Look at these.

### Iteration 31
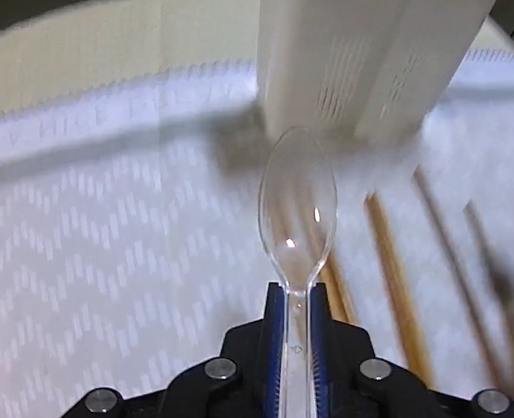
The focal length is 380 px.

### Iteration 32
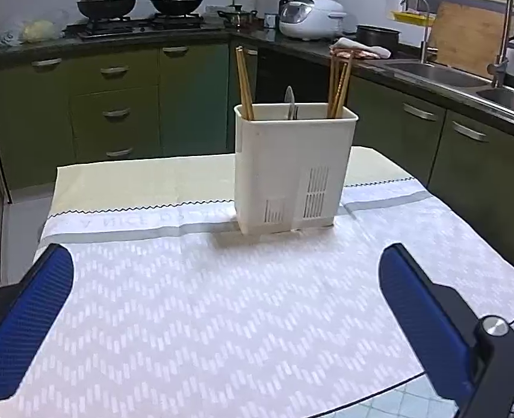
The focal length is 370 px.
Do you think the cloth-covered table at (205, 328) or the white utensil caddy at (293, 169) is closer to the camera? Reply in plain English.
The cloth-covered table, it seems.
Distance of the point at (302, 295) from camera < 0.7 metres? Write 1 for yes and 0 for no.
1
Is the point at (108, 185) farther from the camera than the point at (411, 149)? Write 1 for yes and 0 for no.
0
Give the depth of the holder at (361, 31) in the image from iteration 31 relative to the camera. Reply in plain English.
Maybe 0.188 metres.
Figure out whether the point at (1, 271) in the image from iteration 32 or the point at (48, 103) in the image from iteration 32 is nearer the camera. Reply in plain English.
the point at (1, 271) in the image from iteration 32
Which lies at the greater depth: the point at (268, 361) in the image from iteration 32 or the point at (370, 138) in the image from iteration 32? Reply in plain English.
The point at (370, 138) in the image from iteration 32 is the farther one.
